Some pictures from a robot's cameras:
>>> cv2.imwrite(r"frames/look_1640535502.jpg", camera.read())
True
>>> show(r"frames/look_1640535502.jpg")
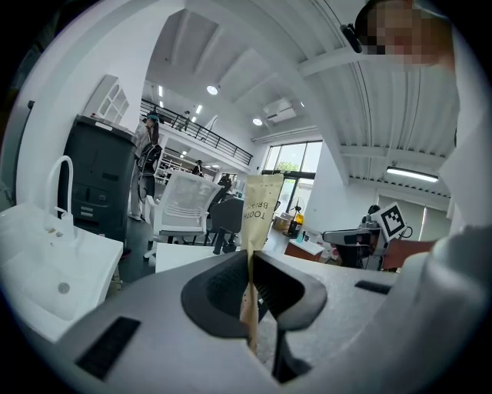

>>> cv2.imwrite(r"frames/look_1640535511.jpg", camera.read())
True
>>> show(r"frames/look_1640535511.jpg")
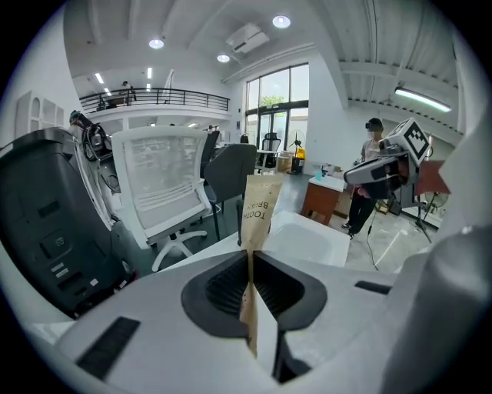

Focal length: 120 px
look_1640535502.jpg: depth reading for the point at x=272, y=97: 4.26 meters
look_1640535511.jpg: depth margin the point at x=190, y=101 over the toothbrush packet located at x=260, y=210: 3.98 meters
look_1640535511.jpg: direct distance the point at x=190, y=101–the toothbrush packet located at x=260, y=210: 6.41 meters
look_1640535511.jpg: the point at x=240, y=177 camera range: 0.83 meters
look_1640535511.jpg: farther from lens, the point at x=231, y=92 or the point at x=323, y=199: The point at x=231, y=92
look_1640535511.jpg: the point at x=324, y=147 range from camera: 3.32 meters
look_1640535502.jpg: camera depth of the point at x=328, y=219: 3.57 meters
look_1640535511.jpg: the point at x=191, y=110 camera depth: 4.28 meters
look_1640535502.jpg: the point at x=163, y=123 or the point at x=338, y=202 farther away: The point at x=163, y=123
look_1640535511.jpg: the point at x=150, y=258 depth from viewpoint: 0.69 meters
